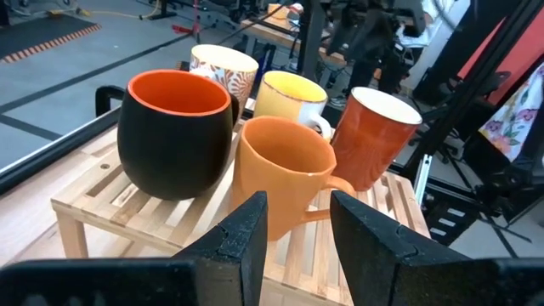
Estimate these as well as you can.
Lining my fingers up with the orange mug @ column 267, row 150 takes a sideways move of 0.018 m to the left.
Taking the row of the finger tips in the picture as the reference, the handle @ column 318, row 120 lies above it.
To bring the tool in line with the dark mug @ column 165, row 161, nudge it left.
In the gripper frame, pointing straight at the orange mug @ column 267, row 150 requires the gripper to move down.
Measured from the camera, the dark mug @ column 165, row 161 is 0.234 m away.
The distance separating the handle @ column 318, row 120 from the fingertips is 0.243 m.
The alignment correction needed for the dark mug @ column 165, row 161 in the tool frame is 0.104 m to the left and 0.030 m down.
